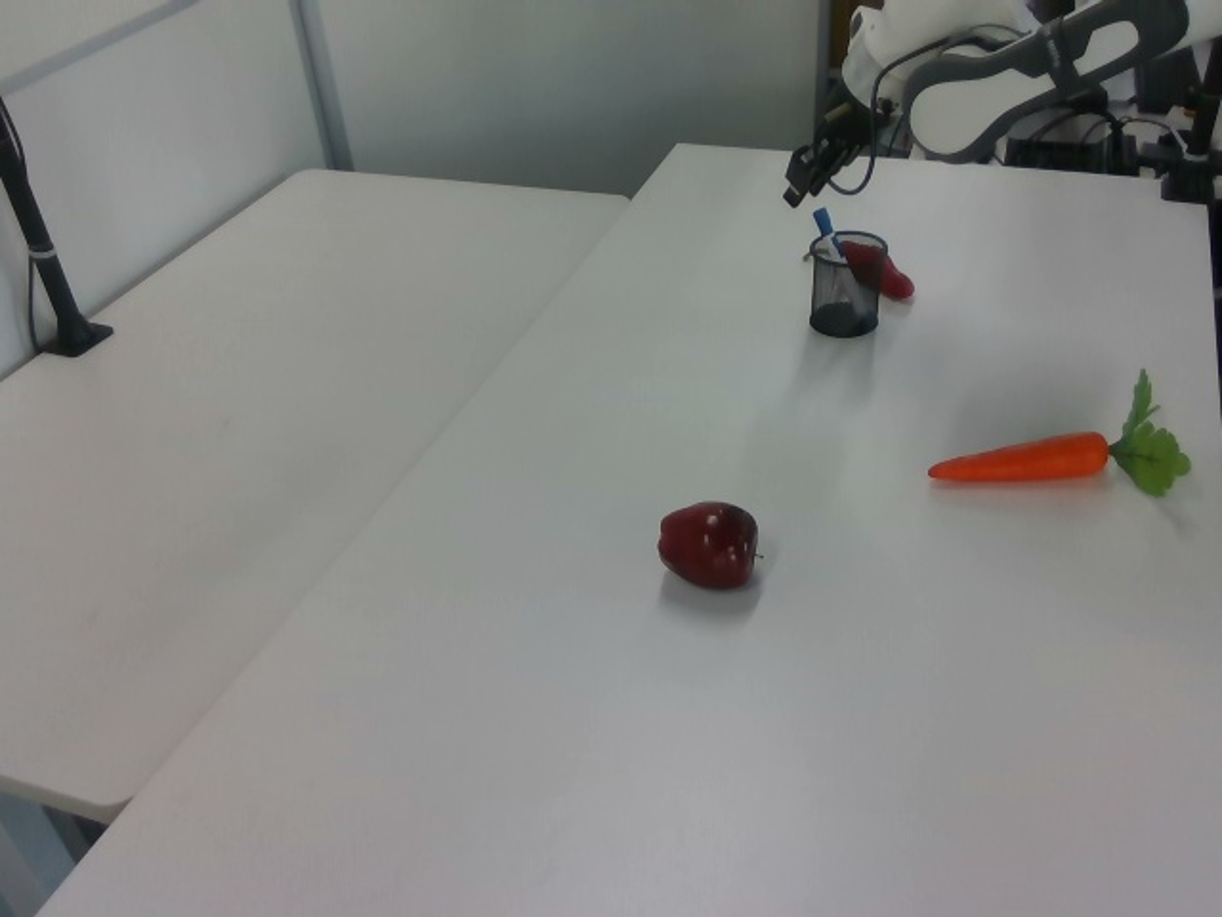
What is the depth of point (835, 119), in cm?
124.3
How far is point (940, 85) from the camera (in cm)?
105.2
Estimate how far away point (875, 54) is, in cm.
116.1
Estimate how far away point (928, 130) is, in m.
1.074
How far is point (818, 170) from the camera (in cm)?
130.8
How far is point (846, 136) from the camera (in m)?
1.247
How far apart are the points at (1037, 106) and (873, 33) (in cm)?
21.3
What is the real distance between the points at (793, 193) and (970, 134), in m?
0.311
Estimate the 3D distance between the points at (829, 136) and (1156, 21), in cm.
38.0
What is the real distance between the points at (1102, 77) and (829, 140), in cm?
33.2
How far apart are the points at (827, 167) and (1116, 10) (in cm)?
39.1
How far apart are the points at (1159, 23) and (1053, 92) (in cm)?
9.7
